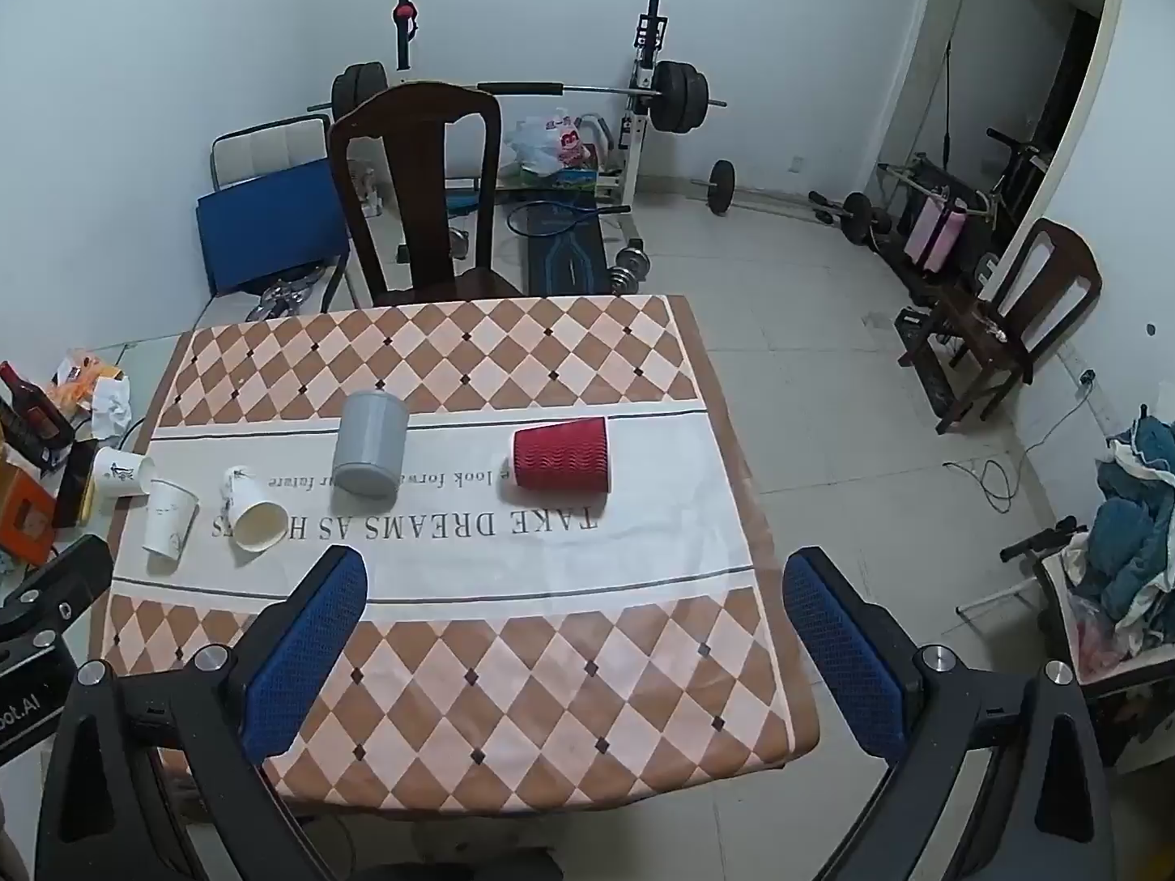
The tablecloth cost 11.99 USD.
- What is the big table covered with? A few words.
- a diamond-patterned tablecloth
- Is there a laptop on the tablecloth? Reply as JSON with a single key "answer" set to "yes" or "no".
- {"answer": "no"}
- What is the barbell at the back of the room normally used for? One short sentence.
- It is used for lifting weights as exercise.
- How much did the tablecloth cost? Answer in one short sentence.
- The tablecloth cost 11.99 USD.
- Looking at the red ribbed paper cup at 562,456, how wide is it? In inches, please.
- 4.1in
